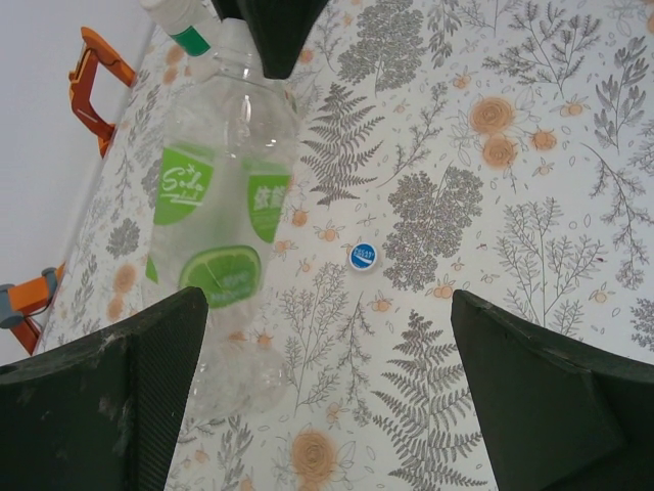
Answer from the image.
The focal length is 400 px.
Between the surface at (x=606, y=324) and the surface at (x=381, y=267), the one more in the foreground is the surface at (x=606, y=324).
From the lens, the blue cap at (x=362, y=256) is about 388 millimetres away.
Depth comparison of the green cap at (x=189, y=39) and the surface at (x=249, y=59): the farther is the green cap at (x=189, y=39).
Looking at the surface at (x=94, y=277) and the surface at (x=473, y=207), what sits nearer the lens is the surface at (x=473, y=207).
